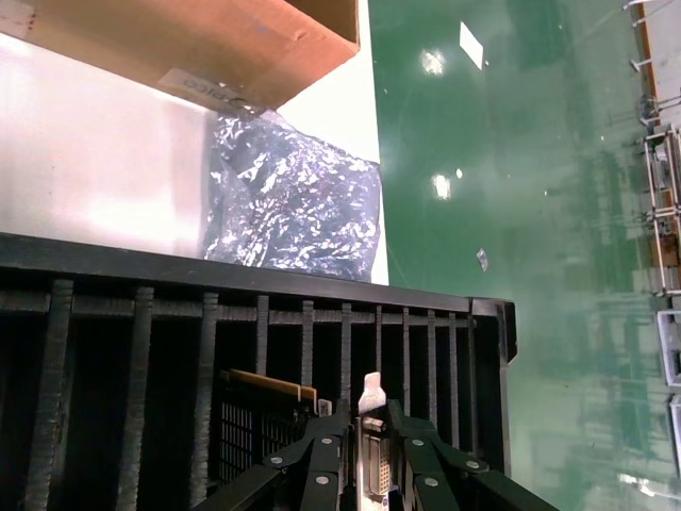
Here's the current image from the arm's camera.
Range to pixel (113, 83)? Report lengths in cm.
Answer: Its depth is about 35.6 centimeters.
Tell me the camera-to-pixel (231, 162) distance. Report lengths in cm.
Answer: Pixel (231, 162) sits about 41.0 centimeters away.
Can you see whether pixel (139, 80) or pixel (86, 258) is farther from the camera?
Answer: Pixel (139, 80).
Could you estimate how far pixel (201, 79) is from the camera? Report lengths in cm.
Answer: Somewhere near 37.4 centimeters.
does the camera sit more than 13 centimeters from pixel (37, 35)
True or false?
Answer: true
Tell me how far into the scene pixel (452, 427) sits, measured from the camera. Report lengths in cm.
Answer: It's roughly 41.3 centimeters from the lens.
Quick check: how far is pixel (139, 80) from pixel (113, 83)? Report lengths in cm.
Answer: They're about 2.4 centimeters apart.
